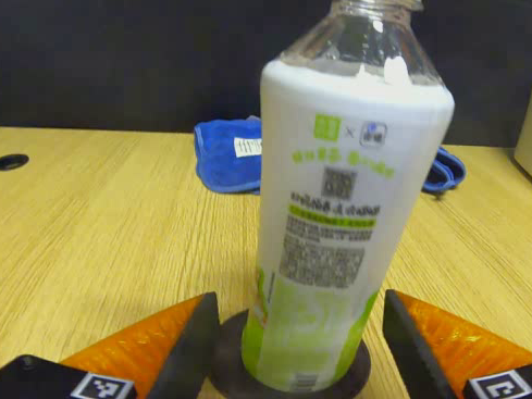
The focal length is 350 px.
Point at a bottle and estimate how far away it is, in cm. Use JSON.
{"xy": [354, 94], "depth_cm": 8.0}
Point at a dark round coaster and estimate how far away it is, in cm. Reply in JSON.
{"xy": [247, 393], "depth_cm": 13.1}
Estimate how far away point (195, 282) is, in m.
0.227
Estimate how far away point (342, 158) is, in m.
0.086
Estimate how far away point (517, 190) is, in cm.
41.9
